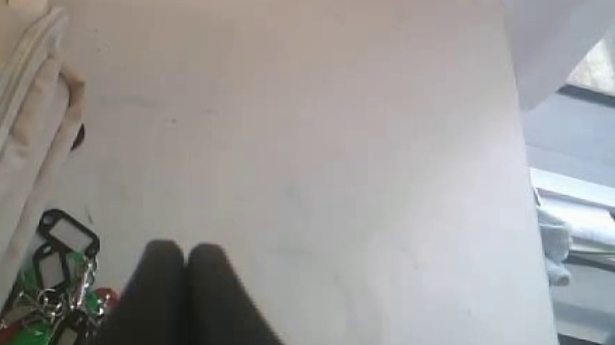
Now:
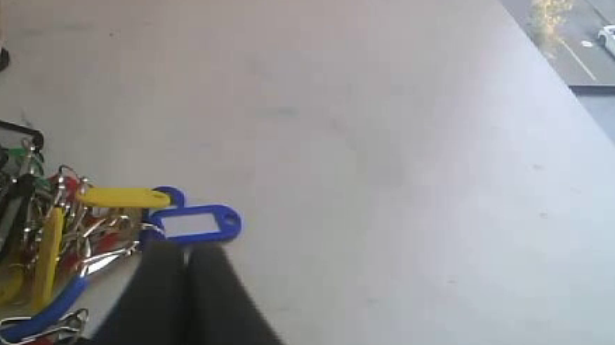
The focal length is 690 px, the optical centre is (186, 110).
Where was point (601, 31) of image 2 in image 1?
out of view
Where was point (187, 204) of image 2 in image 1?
hidden
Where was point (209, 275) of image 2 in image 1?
on the gripper
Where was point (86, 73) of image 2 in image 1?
[145, 167]
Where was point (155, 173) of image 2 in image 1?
hidden
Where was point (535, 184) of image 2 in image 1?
out of view
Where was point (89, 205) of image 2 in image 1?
hidden
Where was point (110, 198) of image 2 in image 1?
hidden
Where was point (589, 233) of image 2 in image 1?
out of view
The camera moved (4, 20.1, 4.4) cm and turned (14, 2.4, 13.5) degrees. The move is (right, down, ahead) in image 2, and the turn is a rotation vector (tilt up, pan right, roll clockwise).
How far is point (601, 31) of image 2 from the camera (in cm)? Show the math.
In image 1: out of view, so can't triangulate
Depth by eye ≈ 187.2 cm
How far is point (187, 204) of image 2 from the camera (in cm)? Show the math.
In image 1: hidden, so can't triangulate
Depth by eye ≈ 36.1 cm
